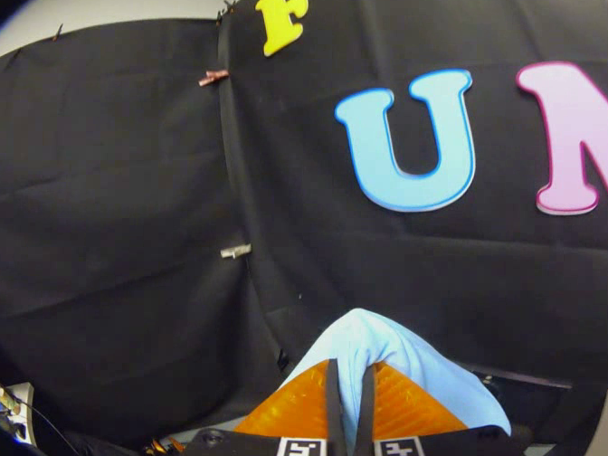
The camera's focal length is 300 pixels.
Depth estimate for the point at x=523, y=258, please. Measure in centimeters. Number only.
44.3
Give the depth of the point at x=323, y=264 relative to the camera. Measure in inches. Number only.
33.7
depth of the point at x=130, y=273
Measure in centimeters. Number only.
82.8
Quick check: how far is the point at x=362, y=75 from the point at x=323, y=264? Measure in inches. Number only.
23.4
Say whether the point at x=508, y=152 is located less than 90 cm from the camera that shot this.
yes
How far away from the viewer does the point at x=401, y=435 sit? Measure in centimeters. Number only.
6.7
